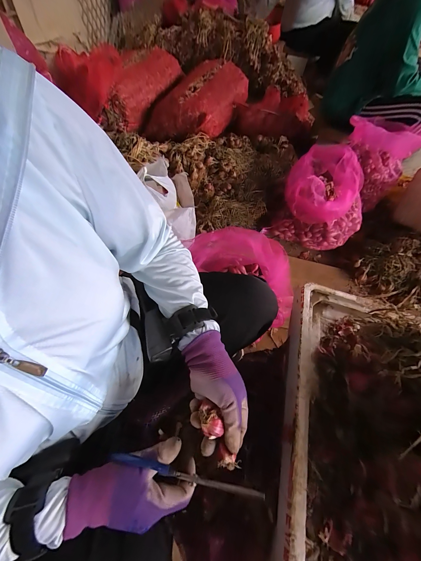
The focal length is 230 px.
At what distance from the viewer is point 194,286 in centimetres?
34.7

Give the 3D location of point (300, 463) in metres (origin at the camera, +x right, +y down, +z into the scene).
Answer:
(0.132, 0.267, 0.329)

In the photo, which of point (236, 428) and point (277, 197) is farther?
point (277, 197)

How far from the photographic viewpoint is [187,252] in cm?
36.9

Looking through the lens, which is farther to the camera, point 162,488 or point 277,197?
point 277,197

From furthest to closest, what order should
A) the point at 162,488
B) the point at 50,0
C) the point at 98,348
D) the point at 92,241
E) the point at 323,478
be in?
the point at 50,0 > the point at 323,478 > the point at 162,488 > the point at 98,348 > the point at 92,241

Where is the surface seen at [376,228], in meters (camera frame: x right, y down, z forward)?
(0.860, -0.272, 1.170)

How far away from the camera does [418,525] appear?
266 millimetres

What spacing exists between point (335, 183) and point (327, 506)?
3.509 feet

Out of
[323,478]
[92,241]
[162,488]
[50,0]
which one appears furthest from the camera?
[50,0]

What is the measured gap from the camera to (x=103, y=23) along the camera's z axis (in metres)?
1.33

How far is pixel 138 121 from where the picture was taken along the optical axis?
1.23 m

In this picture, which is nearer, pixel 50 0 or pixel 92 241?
pixel 92 241

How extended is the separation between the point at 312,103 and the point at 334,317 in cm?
155.6

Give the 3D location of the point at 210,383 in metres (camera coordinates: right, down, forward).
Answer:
(-0.001, 0.132, 0.289)

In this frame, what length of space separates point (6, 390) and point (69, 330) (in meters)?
0.06

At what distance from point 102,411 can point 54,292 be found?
0.761ft

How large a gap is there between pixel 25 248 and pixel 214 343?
0.23 m

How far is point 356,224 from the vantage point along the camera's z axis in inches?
37.82

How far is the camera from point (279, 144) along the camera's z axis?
4.078 feet

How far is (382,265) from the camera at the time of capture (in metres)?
0.95

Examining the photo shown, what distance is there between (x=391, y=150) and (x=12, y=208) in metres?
1.37

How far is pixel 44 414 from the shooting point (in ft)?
0.67
